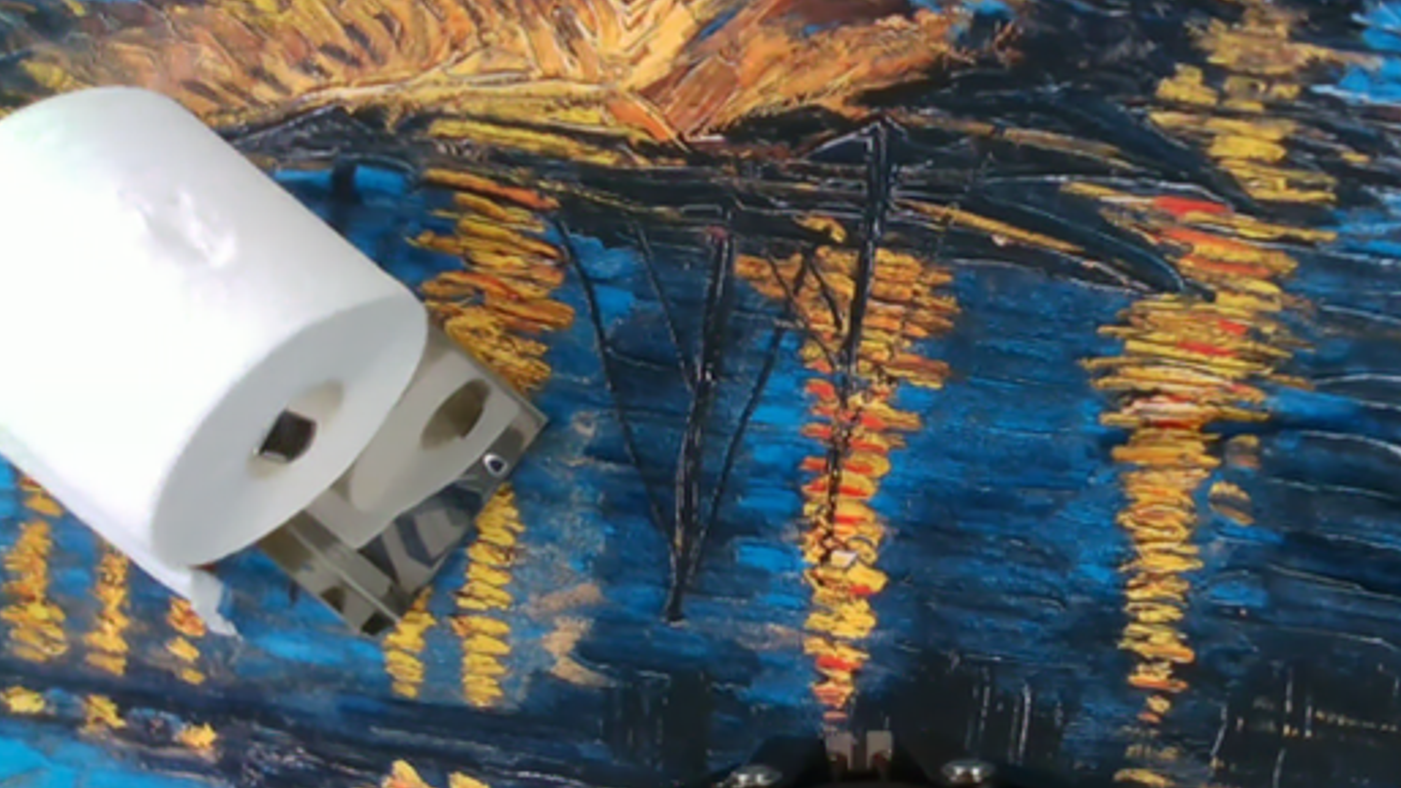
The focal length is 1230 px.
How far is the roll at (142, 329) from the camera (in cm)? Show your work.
Actual span ≈ 11.5 cm
Edge pixels: (27, 472), (265, 177)
Span in the image = sqrt((265 - 27)^2 + (472 - 177)^2) = 379 px
Depth = focal length * actual span / span in the image = 1230 * 11.5 / 379 = 37.3 cm
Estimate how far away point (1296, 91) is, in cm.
42.2
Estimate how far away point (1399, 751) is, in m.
0.42
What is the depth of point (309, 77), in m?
0.46
